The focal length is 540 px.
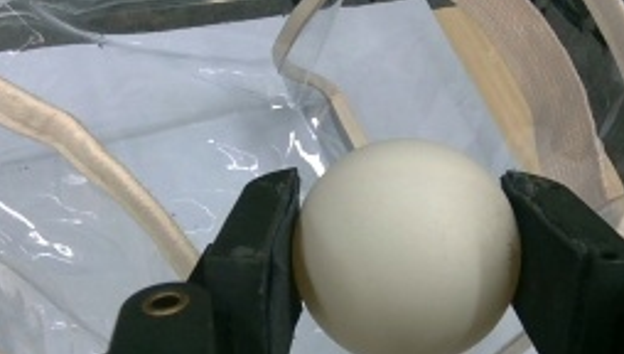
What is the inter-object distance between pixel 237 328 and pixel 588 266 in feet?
0.155

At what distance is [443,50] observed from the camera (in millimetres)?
405

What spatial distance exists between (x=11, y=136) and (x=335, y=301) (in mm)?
291

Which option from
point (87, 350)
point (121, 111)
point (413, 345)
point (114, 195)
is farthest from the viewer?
point (121, 111)

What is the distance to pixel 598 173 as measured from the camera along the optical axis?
17.1cm

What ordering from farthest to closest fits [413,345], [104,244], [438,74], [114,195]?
1. [438,74]
2. [104,244]
3. [114,195]
4. [413,345]

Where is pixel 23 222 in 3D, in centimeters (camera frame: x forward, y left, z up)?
(29.5, 15.2, -2.4)

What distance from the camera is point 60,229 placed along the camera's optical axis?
0.297 metres

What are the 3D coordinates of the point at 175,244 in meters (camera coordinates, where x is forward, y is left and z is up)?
(0.119, 0.029, -0.015)

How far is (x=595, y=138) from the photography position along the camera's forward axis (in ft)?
0.566

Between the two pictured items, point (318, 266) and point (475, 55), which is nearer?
point (318, 266)

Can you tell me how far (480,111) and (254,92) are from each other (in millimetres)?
164

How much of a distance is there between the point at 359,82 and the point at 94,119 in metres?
0.172

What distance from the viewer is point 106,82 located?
34.2 centimetres

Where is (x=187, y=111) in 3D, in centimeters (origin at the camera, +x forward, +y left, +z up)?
(34.2, 7.7, 4.1)

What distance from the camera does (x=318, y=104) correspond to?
0.356 m

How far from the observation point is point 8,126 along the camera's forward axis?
127 mm

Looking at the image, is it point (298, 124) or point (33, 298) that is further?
point (298, 124)

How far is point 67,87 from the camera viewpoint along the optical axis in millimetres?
336

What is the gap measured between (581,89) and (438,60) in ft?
0.727

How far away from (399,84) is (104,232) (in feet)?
0.709

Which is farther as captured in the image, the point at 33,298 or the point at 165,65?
the point at 165,65

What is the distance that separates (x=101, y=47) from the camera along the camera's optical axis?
0.353 metres
